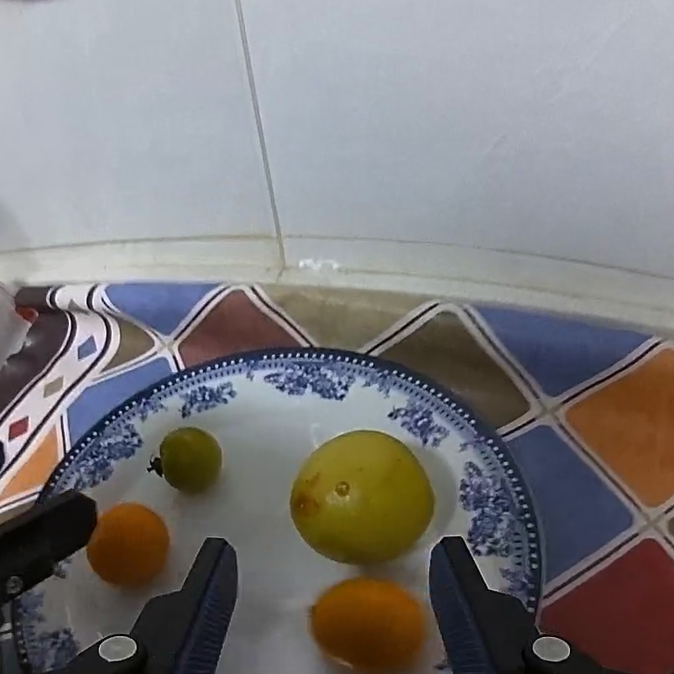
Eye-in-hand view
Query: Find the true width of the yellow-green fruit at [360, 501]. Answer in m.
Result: 0.05 m.
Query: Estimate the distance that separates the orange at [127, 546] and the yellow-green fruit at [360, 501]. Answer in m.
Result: 0.09 m.
